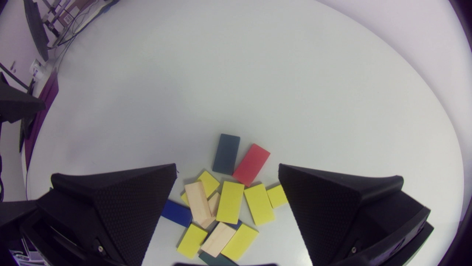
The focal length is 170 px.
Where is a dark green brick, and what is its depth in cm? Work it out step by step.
Position in the image: (226, 153)
Edge pixels: (222, 173), (230, 135)
Span in pixels = sqrt((230 - 222)^2 + (173 - 135)^2) = 39 px
Real span: about 4.2 cm
Distance = focal length * real span / span in pixels = 170 * 4.2 / 39 = 18.3 cm
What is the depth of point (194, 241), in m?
0.146
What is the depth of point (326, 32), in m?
0.230
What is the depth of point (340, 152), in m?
0.165
